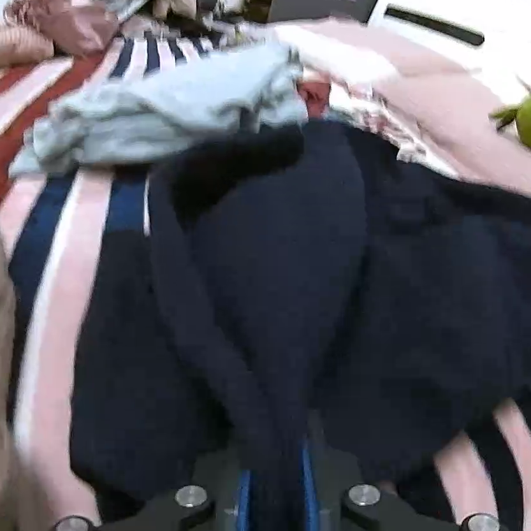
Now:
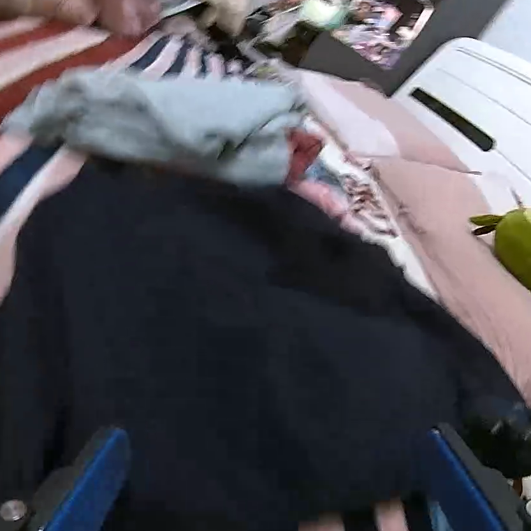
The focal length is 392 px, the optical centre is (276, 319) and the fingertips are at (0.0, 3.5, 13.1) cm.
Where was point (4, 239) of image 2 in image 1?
[61, 271]
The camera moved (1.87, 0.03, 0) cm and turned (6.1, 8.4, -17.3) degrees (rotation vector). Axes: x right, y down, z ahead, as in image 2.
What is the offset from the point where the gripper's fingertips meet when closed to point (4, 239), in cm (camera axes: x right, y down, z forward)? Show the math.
Same point in image 1: (61, 271)
Lens distortion: too large to triangulate
Estimated depth ≈ 21.6 cm
Right of the camera ≈ -18.6 cm
Down from the camera ≈ -5.5 cm
From the fingertips = (right, down, depth) - fingertips = (-18.6, -5.5, 21.6) - (0.0, 3.5, 13.1) = (-18.6, -9.0, 8.5) cm
Between the fingers? no
